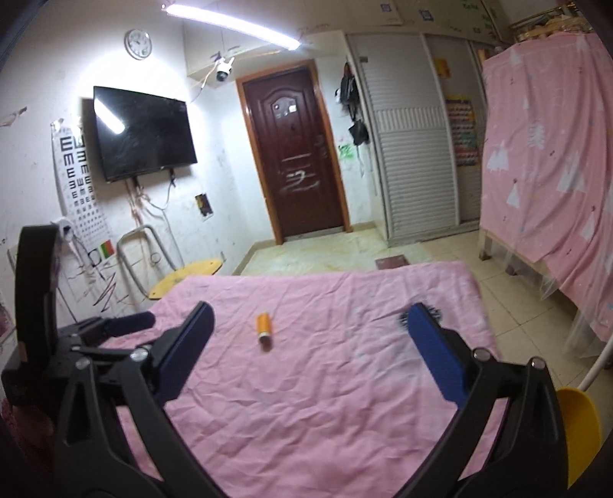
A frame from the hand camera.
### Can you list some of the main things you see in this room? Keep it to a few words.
TV, clock, door, wardrobe, eye chart, pink-covered surface

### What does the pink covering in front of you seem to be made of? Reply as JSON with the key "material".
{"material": "fabric"}

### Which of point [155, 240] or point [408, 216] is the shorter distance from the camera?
point [155, 240]

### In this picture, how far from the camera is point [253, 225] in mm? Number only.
2785

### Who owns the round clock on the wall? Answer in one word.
Unknown

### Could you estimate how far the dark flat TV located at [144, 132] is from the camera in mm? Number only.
1047

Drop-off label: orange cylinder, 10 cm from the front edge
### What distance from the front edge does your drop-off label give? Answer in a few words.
10 cm

